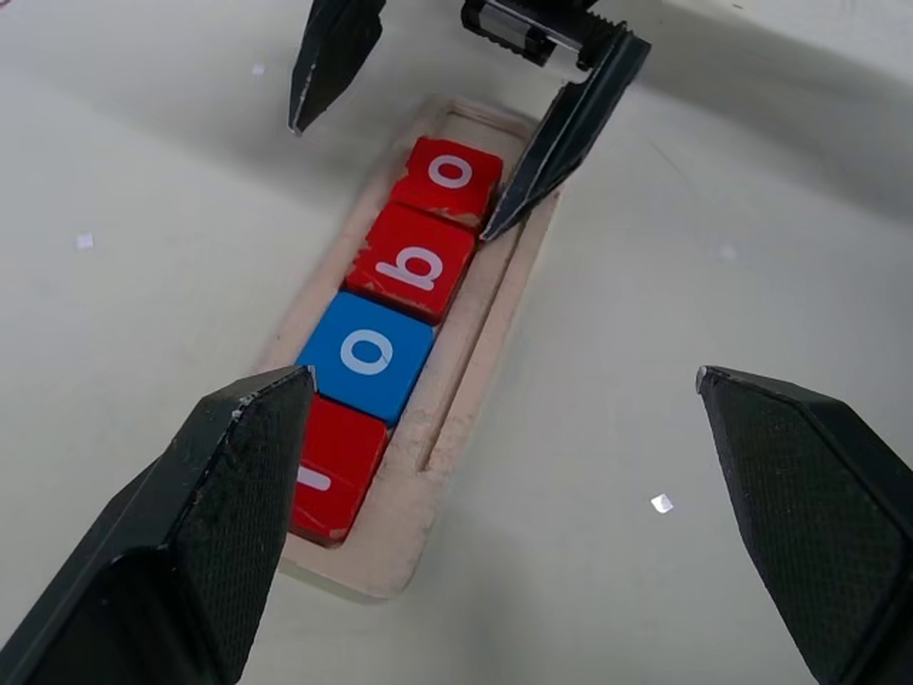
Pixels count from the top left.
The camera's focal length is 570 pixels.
Relative to the pale wood tray at pixel 375,562, is the blue block at pixel 365,350 up or down in the image?
A) up
B) down
Answer: A
Is the red tile narrow enough to go between the gripper's fingers at their full opening of 70 mm?
A) No
B) Yes
Answer: B
is the red tile down or up from the pale wood tray at pixel 375,562 in the photo? pick one
A) down
B) up
Answer: B
